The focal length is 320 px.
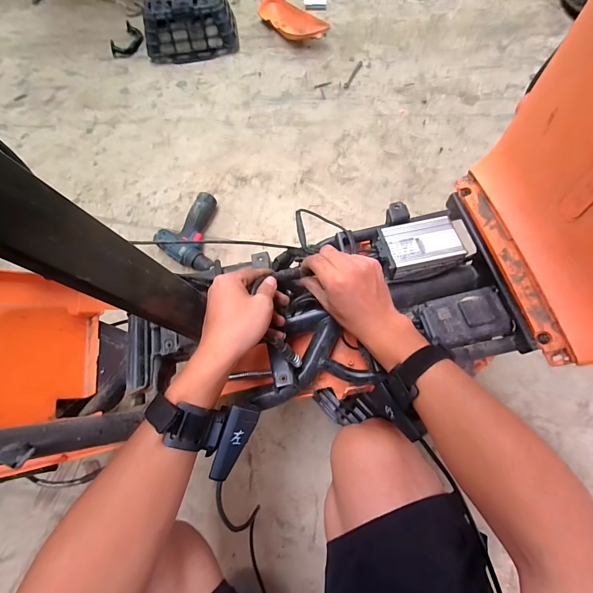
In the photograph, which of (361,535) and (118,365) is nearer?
(361,535)

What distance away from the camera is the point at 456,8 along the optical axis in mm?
1179

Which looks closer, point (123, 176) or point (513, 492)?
point (513, 492)

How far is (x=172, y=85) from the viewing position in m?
1.101

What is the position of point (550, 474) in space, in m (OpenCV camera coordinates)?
(0.176, 0.123, 0.223)

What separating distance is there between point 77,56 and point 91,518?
1566 mm

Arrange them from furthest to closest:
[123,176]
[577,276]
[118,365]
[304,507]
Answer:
[123,176], [304,507], [118,365], [577,276]

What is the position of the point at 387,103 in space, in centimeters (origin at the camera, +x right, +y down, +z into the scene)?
(28.7, -60.6, 101.0)

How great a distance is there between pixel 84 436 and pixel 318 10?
5.050 ft

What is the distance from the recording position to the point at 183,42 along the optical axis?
3.673 feet

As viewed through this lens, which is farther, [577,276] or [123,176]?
[123,176]

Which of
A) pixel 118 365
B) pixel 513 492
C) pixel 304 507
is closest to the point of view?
pixel 513 492

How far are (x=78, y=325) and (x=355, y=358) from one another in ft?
1.329

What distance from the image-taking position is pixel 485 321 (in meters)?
0.391

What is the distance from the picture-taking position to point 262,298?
333 millimetres

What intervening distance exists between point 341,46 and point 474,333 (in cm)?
118.6

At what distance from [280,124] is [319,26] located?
1.533 feet

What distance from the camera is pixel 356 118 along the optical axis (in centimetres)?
99.2

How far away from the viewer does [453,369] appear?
299mm

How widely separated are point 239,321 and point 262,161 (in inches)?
30.03

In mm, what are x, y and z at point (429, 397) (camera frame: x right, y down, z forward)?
(123, 94, 297)

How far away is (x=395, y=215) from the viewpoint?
45.9 centimetres

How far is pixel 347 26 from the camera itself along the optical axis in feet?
3.886
